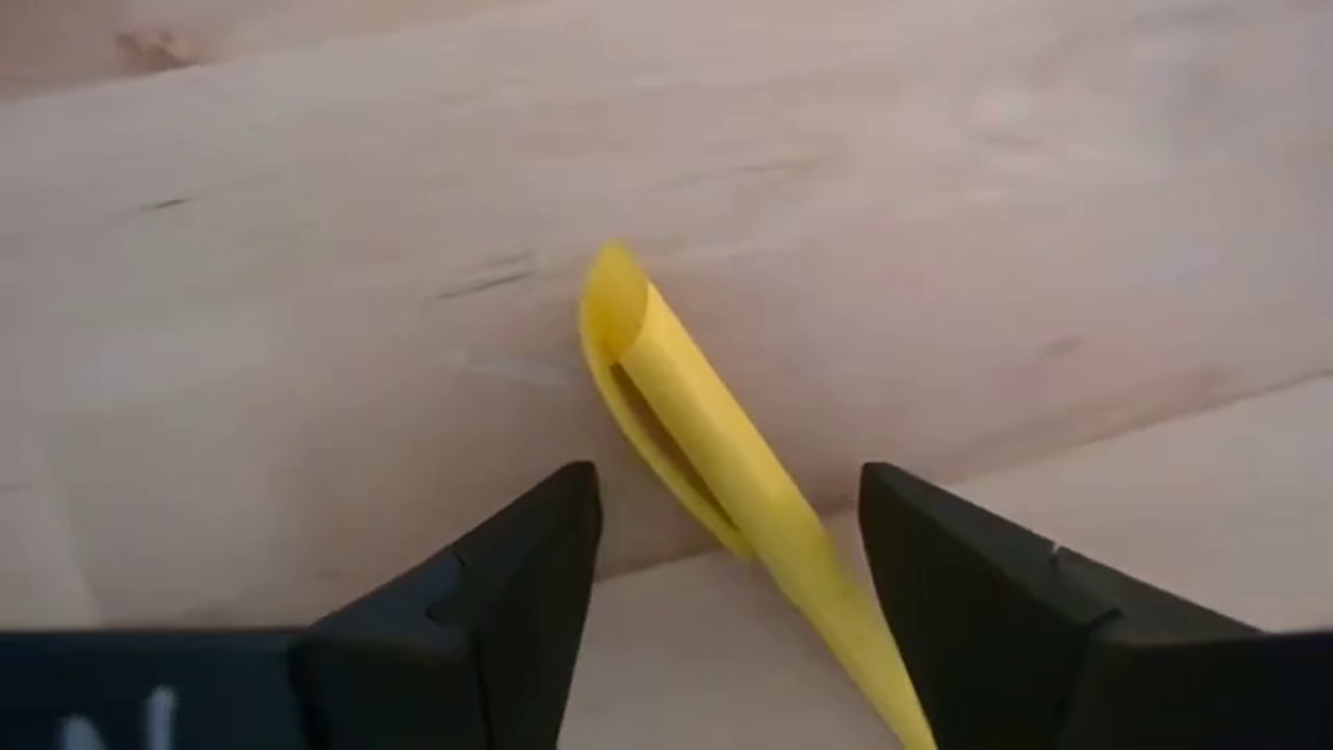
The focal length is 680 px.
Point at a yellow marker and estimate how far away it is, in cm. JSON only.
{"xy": [709, 446], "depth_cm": 9.6}
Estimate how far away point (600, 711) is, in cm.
10.7
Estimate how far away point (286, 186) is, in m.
0.094
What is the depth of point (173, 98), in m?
0.091
